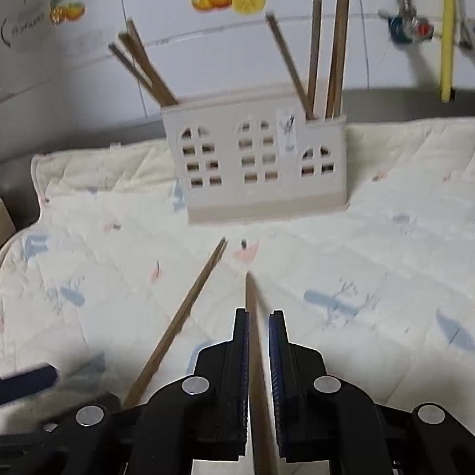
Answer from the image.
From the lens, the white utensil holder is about 349 millimeters away.
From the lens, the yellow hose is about 397 millimeters away.
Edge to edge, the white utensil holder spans 188 millimeters.
